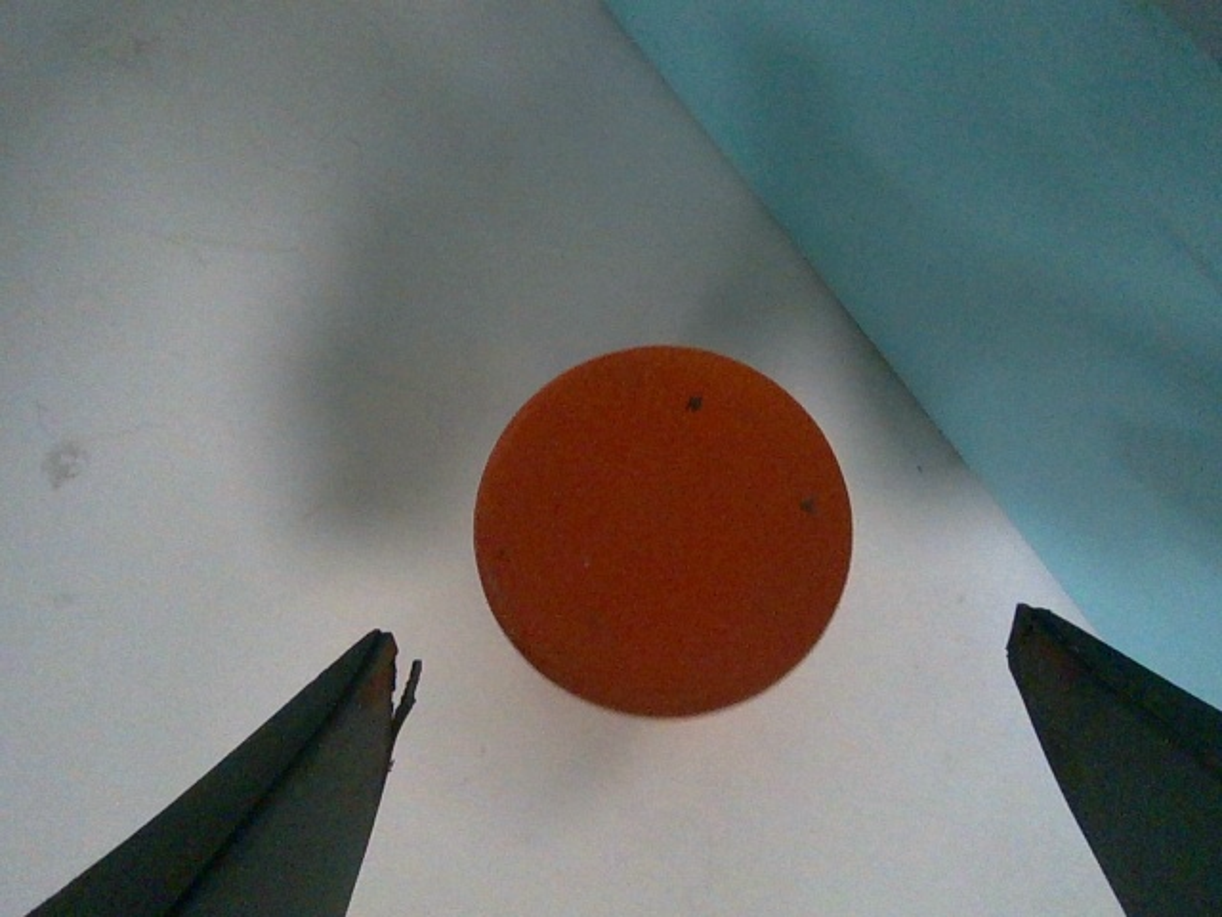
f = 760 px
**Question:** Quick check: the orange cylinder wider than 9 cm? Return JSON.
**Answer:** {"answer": false}

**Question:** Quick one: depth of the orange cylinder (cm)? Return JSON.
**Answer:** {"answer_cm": 8.5}

